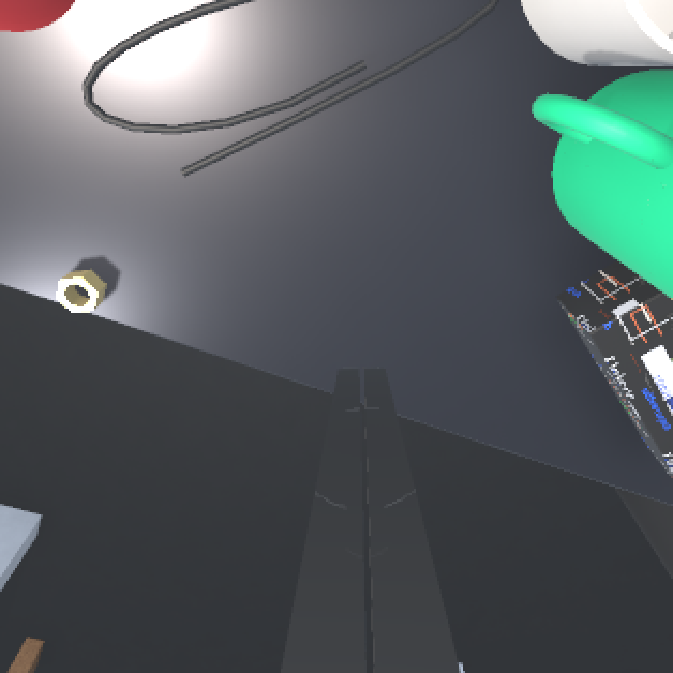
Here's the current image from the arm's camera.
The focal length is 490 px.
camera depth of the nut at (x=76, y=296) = 266 mm
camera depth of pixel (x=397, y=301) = 268 mm
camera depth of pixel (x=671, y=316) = 224 mm
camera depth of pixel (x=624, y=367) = 239 mm
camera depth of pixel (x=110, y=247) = 254 mm
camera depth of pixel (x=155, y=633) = 1747 mm
